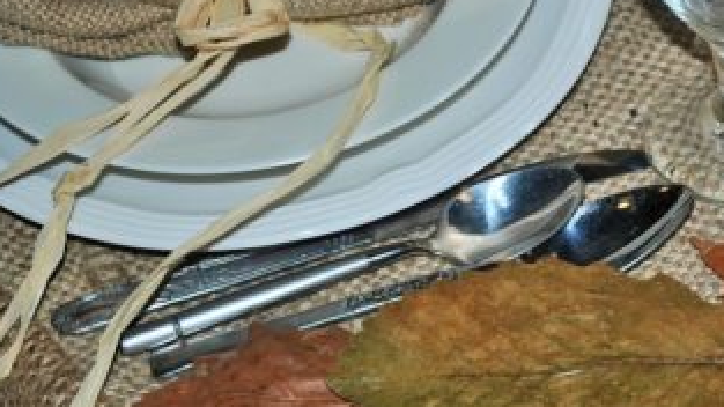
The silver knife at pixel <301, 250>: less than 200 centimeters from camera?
yep
